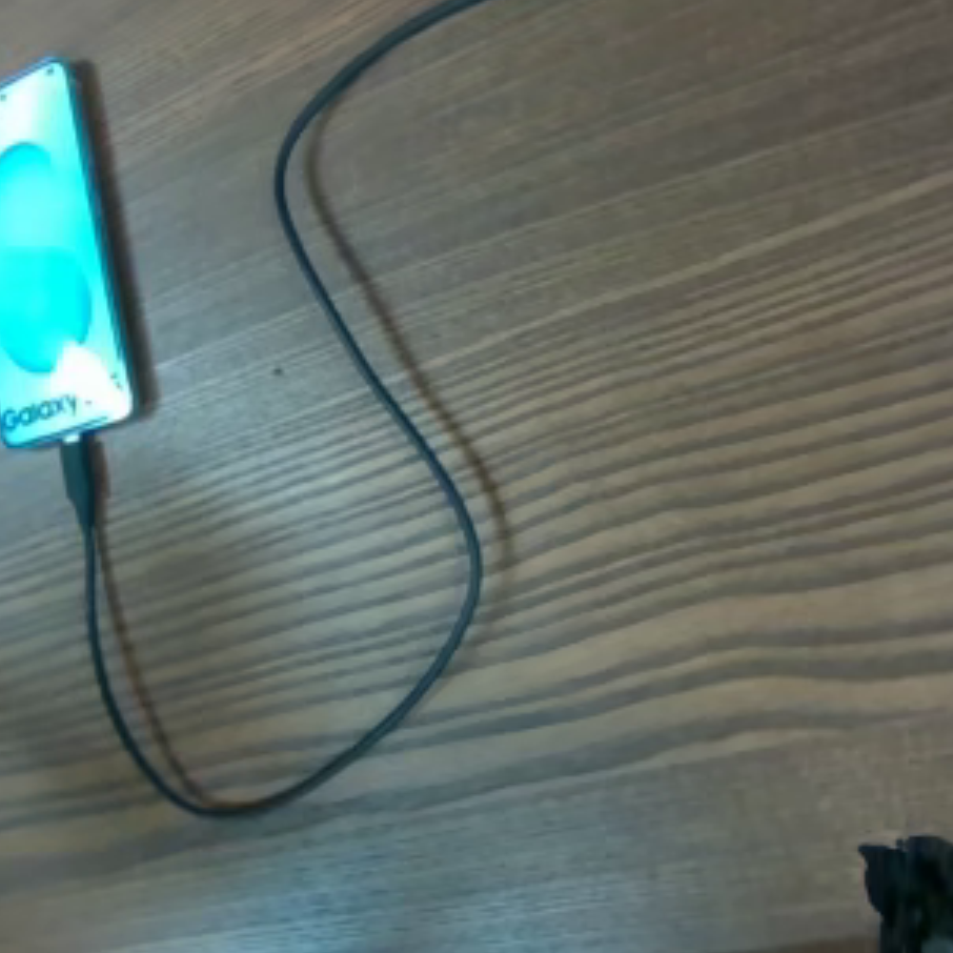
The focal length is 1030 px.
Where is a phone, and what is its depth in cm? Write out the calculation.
Location: (20, 159)
Edges: (9, 83), (71, 437)
Size in pixels = sqrt((71 - 9)^2 + (437 - 83)^2) = 359 px
Physical size: about 14.7 cm
Depth = focal length * physical size / size in pixels = 1030 * 14.7 / 359 = 42.2 cm
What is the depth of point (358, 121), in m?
0.360
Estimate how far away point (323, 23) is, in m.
0.364
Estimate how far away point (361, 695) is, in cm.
36.8
